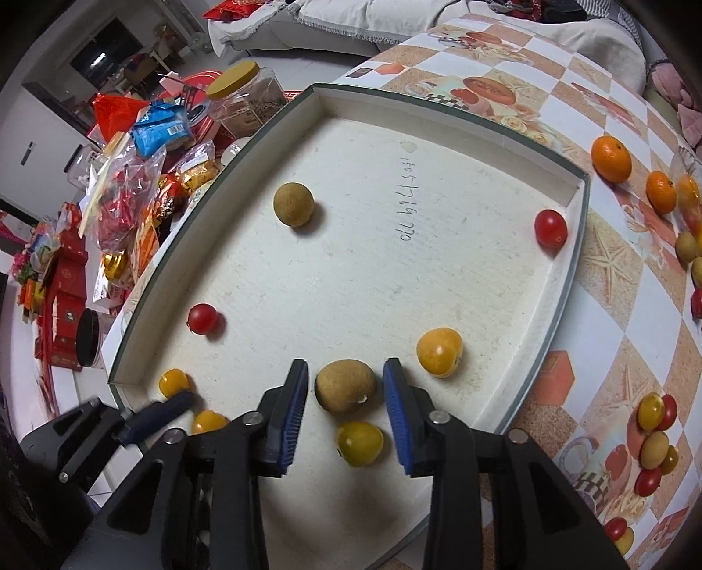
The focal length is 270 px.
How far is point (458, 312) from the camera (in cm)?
12.7
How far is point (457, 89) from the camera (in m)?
0.172
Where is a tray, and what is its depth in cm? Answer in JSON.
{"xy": [417, 238], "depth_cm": 14.2}
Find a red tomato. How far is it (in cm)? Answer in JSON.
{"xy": [549, 224], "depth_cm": 10.9}
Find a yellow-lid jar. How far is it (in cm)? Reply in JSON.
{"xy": [247, 94], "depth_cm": 33.6}
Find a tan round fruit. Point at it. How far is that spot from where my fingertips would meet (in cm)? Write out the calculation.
Where the fingertips would meet: at (346, 373), depth ≈ 12.9 cm
Tan round fruit: at (345, 384), depth ≈ 10.9 cm
Forward = object depth − fingertip depth = 10.9 − 12.9 = -2.0 cm
Right of the fingertips ≈ -0.1 cm
Down from the fingertips ≈ -0.1 cm
Total distance = √(forward² + right² + down²) = √((-2.0)² + (-0.1)² + (-0.1)²) = 2.0 cm
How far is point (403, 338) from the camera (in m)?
0.130
